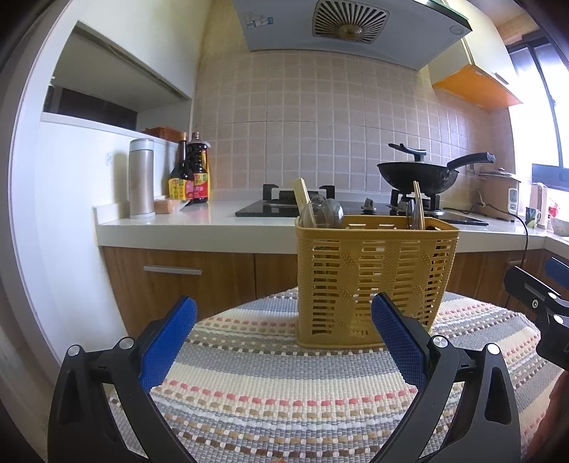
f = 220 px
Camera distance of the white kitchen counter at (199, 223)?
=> 38.8 centimetres or so.
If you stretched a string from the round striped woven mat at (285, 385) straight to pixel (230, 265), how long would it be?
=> approx 25.3 centimetres
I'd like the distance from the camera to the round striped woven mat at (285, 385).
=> I'd estimate 18.3 centimetres.
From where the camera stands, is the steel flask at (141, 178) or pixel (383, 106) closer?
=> The steel flask at (141, 178) is nearer.
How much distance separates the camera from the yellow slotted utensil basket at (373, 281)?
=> 20.4 centimetres, roughly.
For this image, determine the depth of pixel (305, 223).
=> Approximately 24.6 centimetres.
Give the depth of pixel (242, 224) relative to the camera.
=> About 37.6 centimetres.
